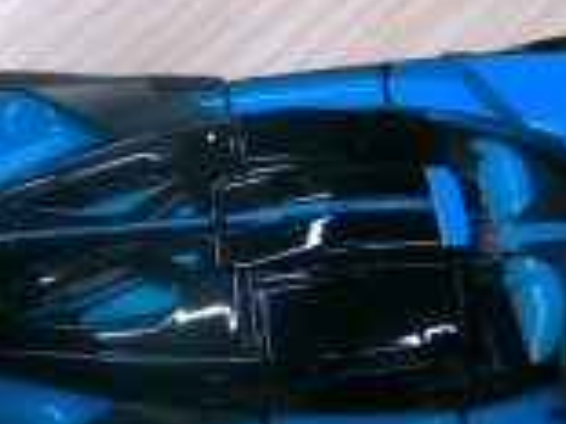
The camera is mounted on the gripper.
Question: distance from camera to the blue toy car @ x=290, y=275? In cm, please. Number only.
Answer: 9.1

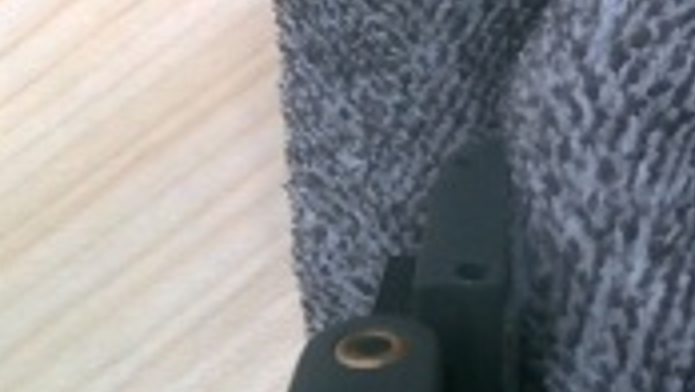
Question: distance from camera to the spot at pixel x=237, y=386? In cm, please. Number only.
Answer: 13.3

